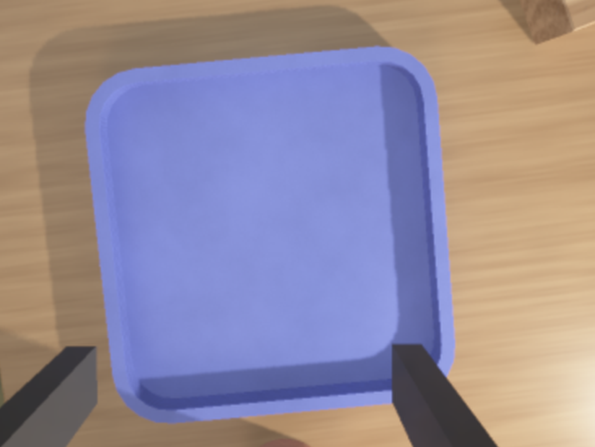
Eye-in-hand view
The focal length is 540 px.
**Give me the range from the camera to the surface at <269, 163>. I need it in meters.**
0.29 meters

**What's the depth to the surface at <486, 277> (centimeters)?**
31 centimeters

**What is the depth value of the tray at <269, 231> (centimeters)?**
30 centimeters

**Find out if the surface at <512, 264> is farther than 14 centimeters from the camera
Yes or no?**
yes

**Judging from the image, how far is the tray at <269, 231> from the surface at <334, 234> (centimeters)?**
4 centimeters

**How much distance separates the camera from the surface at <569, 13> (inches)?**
10 inches

